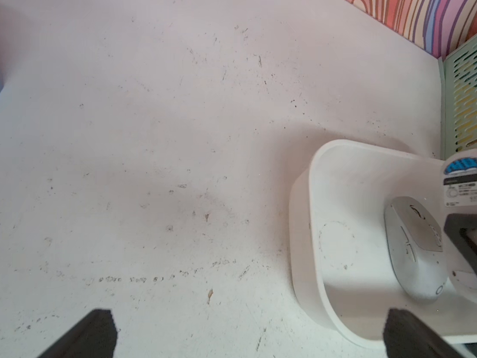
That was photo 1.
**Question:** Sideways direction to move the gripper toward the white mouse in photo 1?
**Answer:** right

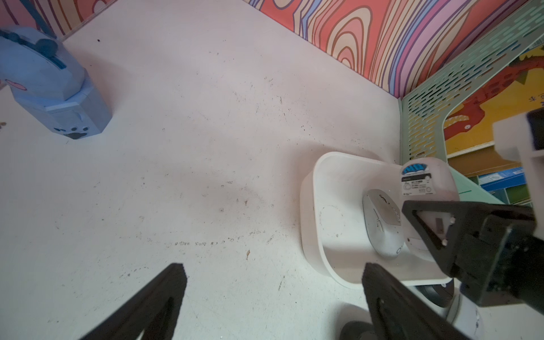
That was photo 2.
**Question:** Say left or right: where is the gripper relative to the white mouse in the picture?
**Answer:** left

